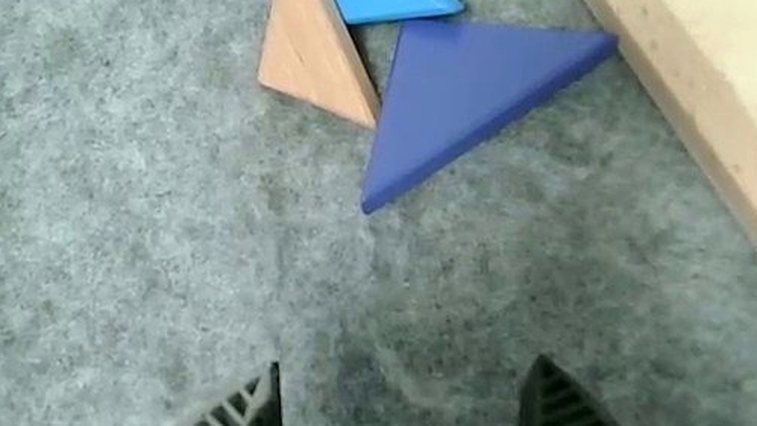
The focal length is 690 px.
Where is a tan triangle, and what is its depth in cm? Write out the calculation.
Position in the image: (311, 44)
Endpoints: (261, 58), (344, 22)
Apparent span = √((344 − 261)² + (58 − 22)²) = 90 px
True span ≈ 1.9 cm
Distance from the camera = focal length × true span ÷ apparent span = 690 × 1.9 ÷ 90 = 14.6 cm
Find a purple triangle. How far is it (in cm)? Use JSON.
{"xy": [471, 82], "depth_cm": 14.0}
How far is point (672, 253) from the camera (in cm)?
12.6
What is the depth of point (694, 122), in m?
0.12
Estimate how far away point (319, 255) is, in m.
0.14
